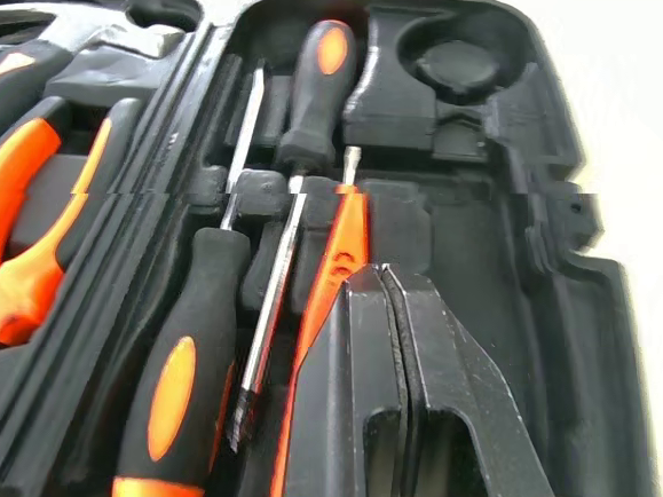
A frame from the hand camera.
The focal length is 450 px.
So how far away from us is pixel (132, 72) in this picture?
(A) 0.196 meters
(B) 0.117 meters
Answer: (A)
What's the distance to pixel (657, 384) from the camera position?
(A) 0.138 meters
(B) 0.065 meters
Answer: (A)
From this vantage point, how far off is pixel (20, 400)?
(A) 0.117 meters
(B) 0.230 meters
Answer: (A)
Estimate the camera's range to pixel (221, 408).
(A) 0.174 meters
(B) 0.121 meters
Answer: (B)
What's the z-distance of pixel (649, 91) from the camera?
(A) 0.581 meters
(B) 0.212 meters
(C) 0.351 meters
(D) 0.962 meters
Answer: (B)
